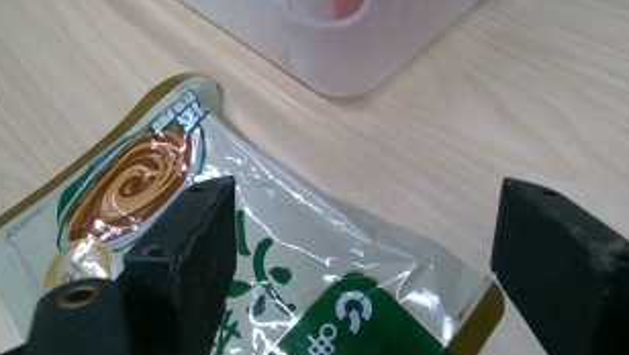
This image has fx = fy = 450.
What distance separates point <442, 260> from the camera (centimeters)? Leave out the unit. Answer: 15.4
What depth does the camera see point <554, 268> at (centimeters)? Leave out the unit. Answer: 7.9
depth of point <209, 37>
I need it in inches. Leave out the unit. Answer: 9.8
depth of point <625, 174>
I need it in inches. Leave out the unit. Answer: 6.8
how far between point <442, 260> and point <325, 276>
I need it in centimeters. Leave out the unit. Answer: 4.1
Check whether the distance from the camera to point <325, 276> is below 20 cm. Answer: yes
